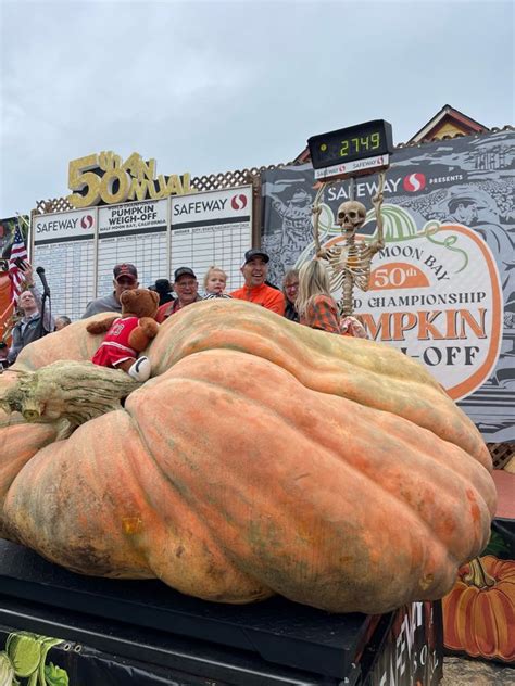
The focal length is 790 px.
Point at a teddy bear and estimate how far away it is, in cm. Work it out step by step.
Pixel: (128, 333)
Endpoints: (117, 368), (142, 289)
Apparent span = sqrt((142 - 117)**2 + (368 - 289)**2) = 83 px
Physical span ~ 39.4 cm
Distance = focal length * physical span / apparent span = 790 * 39.4 / 83 = 375.0 cm
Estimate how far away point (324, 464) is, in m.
3.255
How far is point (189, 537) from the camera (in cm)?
328.7
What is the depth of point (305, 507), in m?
3.220
